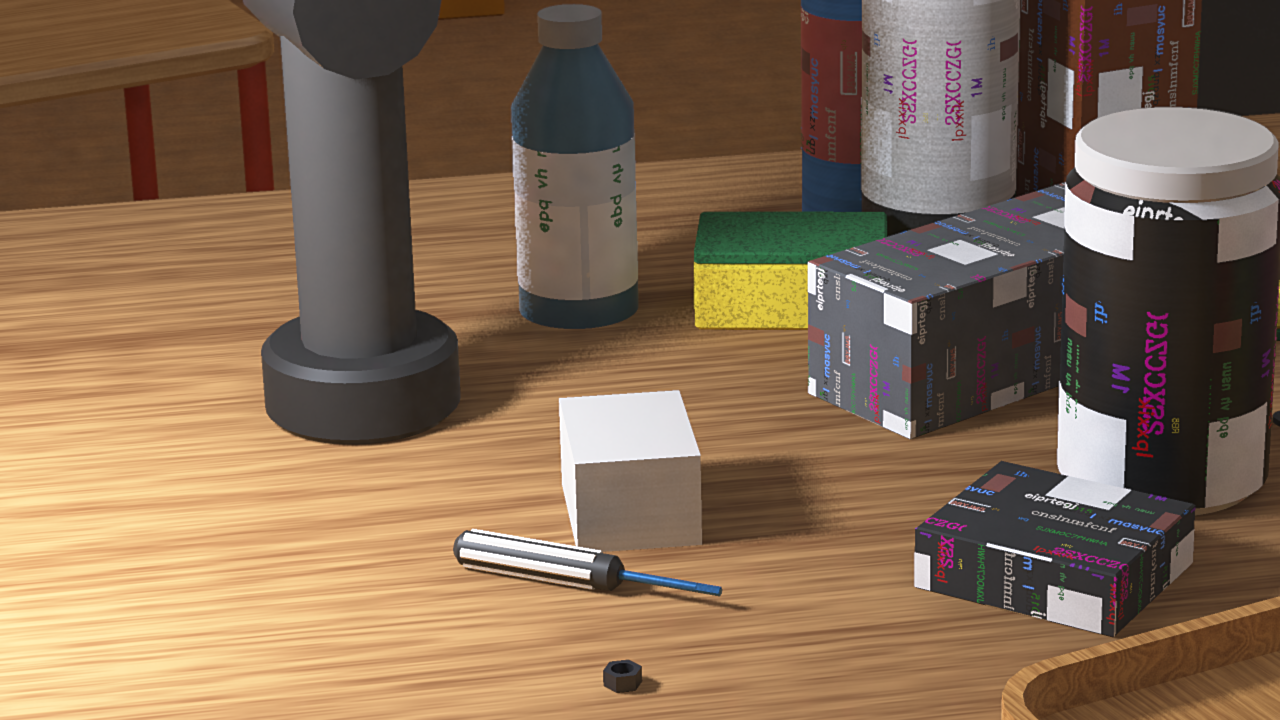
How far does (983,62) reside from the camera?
1509 millimetres

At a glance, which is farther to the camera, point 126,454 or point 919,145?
point 919,145

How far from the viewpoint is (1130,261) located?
126.3 centimetres

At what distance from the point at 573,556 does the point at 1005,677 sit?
0.597 feet

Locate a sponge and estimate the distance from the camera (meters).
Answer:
[768,263], 1.492 meters

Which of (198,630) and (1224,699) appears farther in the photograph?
(198,630)

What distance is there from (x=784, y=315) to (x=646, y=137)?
272.2 cm

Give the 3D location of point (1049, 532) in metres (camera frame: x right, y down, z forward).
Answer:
(0.159, 0.067, 1.232)

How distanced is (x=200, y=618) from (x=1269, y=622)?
411 millimetres

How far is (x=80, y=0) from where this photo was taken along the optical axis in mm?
3196

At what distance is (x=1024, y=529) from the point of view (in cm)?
123.5

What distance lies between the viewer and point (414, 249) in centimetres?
162.1

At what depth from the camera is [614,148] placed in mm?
1487

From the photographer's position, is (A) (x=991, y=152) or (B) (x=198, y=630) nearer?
(B) (x=198, y=630)

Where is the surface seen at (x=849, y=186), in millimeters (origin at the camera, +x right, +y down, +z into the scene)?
(107, -88, 1611)

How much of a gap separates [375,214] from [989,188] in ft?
1.08

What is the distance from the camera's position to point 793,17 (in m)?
4.72

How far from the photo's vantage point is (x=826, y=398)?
4.668 ft

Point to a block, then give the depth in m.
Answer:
(630,471), 1.275 m
